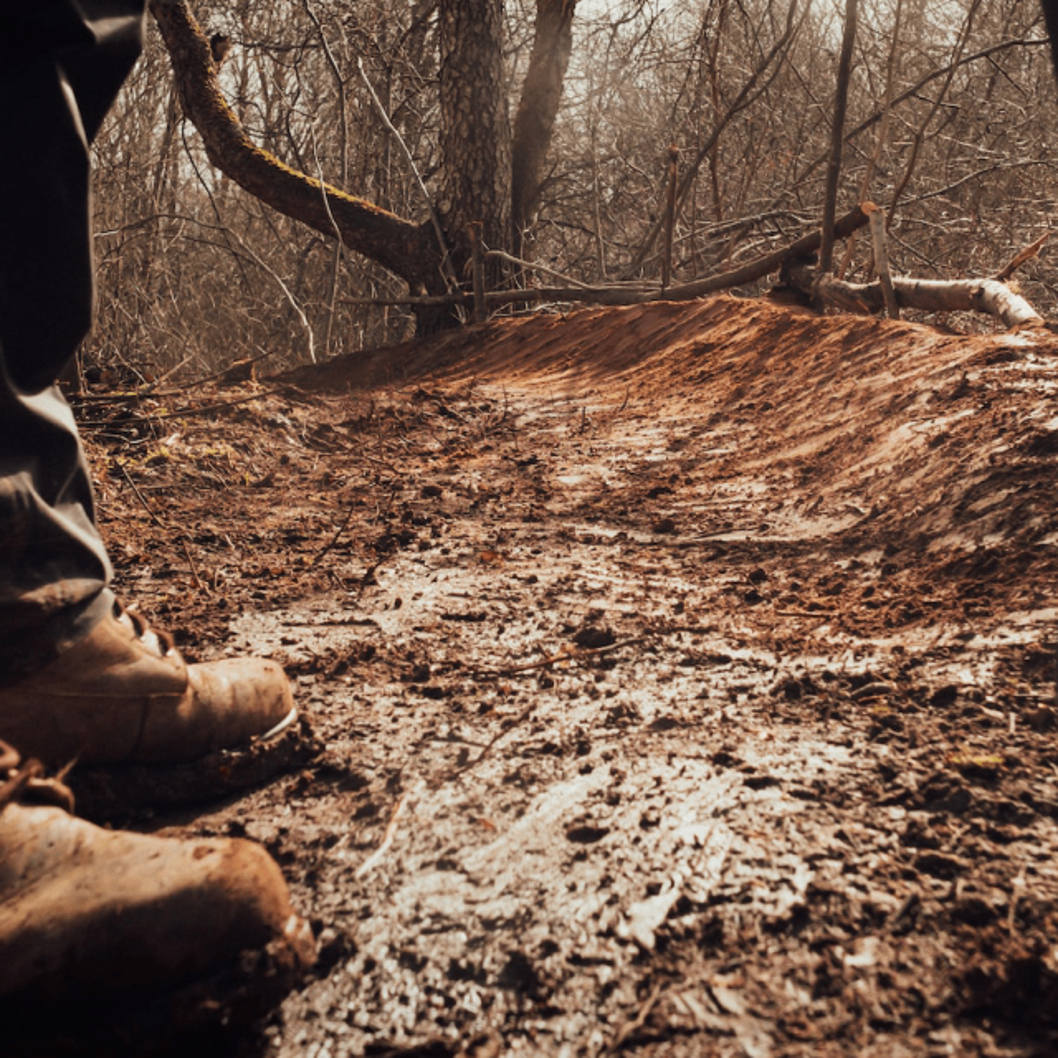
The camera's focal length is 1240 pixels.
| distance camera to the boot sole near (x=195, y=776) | 79.7 centimetres |
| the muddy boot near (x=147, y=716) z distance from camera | 77.6 centimetres |
